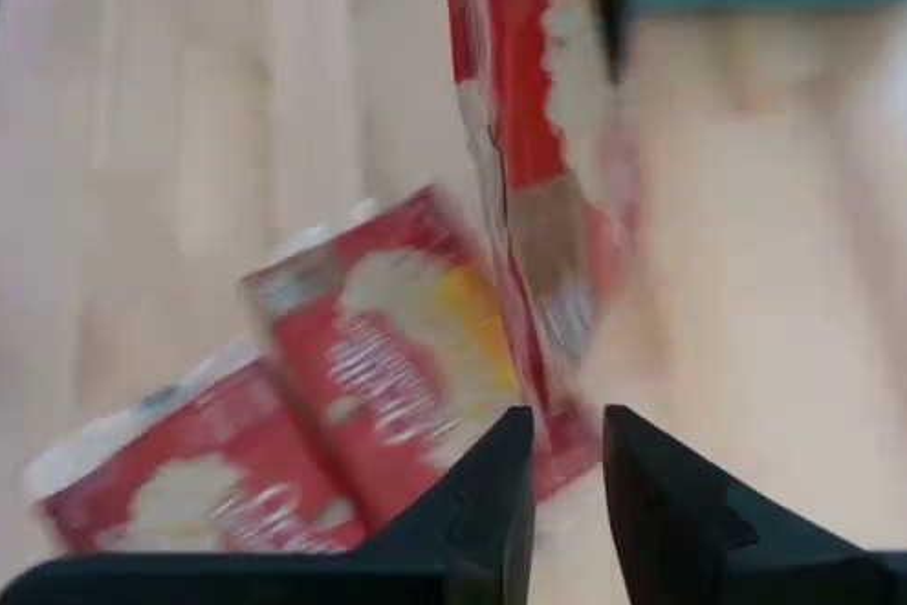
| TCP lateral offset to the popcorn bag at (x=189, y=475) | Left by 147 millimeters |
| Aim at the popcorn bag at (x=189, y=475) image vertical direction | Down |
